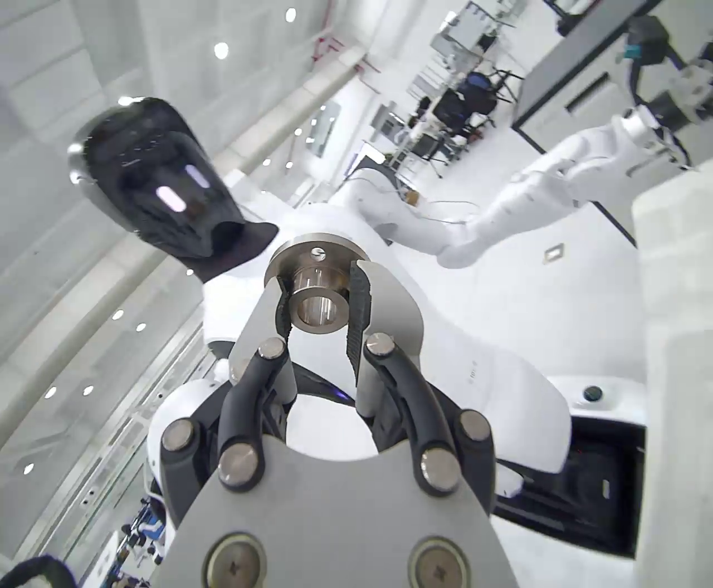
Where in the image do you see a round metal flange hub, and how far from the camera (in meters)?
(313, 284), 0.127 meters

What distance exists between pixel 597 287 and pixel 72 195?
15.383 feet

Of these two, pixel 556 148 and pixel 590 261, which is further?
pixel 590 261

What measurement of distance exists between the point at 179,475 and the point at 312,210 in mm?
393

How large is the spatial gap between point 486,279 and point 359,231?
2090 millimetres

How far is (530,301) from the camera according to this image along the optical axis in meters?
1.598

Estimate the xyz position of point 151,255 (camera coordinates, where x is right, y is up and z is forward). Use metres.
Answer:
(-2.870, 0.500, 3.927)

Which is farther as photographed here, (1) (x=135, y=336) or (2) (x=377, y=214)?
(1) (x=135, y=336)

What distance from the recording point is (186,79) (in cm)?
317.6

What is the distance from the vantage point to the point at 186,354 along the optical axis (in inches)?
213.44

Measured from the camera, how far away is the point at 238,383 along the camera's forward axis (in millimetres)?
78

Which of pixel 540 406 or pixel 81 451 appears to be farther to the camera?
pixel 81 451

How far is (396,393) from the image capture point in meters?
0.076

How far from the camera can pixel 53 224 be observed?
2802mm

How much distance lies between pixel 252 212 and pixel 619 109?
4209 millimetres

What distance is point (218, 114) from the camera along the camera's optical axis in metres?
3.954

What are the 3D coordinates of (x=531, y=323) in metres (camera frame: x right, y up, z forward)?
(1.068, -0.197, 1.485)

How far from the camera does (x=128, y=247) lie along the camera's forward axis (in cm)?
381.0
